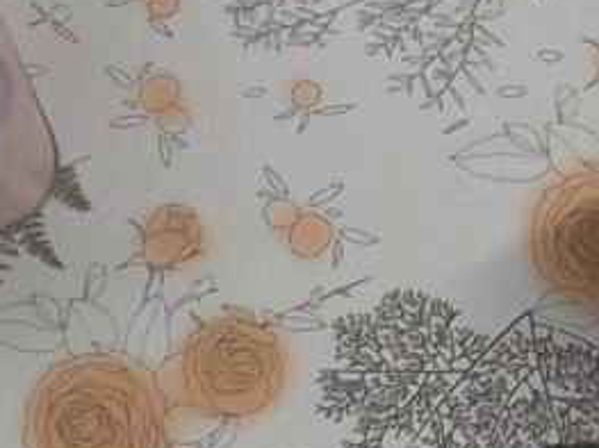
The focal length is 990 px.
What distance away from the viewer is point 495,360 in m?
0.28

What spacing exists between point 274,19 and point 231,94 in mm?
28

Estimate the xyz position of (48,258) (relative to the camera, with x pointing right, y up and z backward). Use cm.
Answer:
(-7.2, -1.0, -28.1)

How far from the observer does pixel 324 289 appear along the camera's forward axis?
0.28 m

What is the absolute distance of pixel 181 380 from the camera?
276 mm

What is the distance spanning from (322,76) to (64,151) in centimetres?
7.9

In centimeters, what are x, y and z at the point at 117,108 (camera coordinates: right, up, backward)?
(-5.5, 3.5, -29.4)

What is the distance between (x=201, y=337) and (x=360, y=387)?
44 millimetres

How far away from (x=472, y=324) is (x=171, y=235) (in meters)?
0.08

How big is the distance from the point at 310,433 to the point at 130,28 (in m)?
0.13

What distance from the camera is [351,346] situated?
0.923ft

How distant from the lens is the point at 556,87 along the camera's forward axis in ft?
0.99

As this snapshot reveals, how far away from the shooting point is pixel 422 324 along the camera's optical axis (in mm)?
284

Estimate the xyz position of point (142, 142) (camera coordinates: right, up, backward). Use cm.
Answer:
(-4.7, 2.4, -29.2)

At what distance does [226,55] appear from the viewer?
0.30 meters

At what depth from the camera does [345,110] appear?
0.30 metres

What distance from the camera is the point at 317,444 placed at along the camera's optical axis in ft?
0.90
